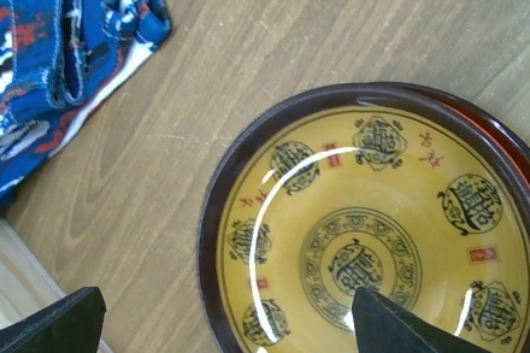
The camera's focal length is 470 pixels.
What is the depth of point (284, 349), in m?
0.23
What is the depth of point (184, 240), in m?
0.29
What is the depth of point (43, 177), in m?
0.36
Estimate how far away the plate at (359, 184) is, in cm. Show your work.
True size ≈ 15.0 cm
Opposite edges: (217, 338), (521, 173)
Apparent size = √((521 − 217)² + (338 − 173)²) = 346 px
Depth = focal length × true size / apparent size = 470 × 15.0 / 346 = 20.4 cm
